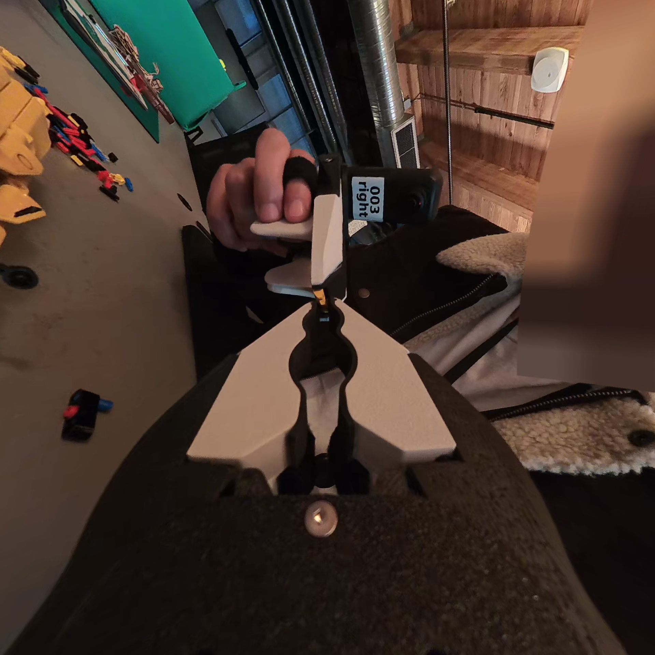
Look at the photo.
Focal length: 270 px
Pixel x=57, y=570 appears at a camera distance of 0.09 metres.
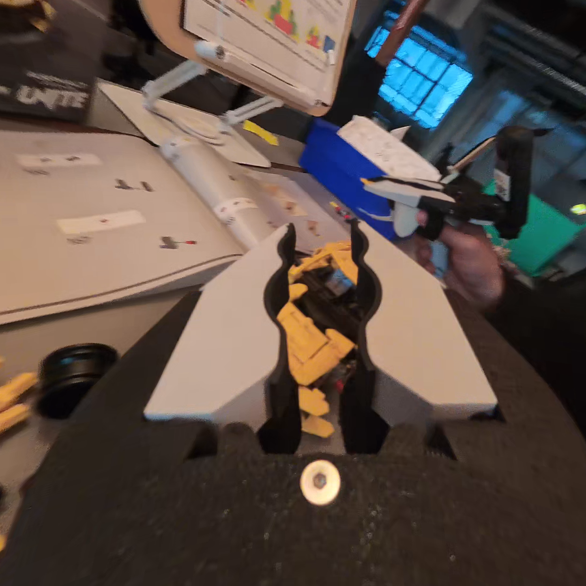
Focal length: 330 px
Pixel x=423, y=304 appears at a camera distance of 0.09 metres.
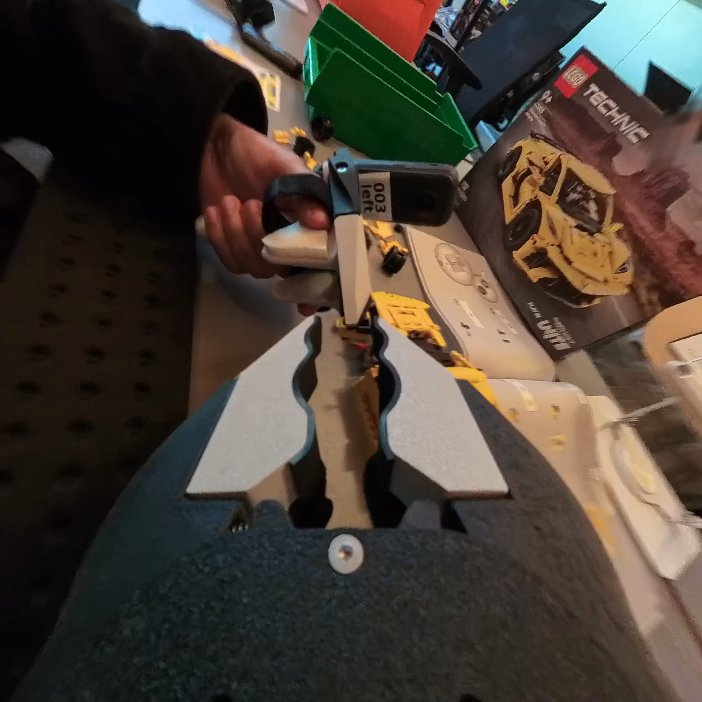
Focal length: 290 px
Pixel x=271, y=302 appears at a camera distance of 0.27 metres.
